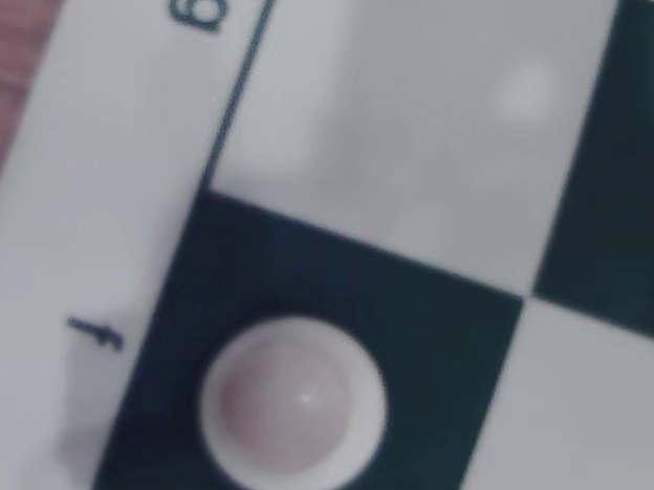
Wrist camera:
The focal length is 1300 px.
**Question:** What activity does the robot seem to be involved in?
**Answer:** Handling pieces on a board game

**Question:** Please tell me the depth of the spot at pixel 154,146 as seen from the camera. Answer in cm. Tell me briefly.
**Answer:** About 14.1 centimetres.

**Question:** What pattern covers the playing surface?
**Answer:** Dark and light checkered squares

**Question:** Distance of the spot at pixel 608,269 from the lens, in cm? Tell me briefly.
**Answer:** 14.0 centimetres from the camera.

**Question:** So how far away from us is the white pawn located at 291,408 in this picture, in cm? Tell me briefly.
**Answer:** Roughly 12.7 centimetres.

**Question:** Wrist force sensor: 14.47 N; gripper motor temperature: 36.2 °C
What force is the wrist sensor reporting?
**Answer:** The wrist force sensor is reporting 14.47 N.

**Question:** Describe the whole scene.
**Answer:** A close, slightly blurry view from above shows the edge of a chessboard with dark green and pale squares. A round, whitish game piece sits on a dark square, and the pale border carries printed letters. A bit of reddish-brown surface shows at the upper left corner.

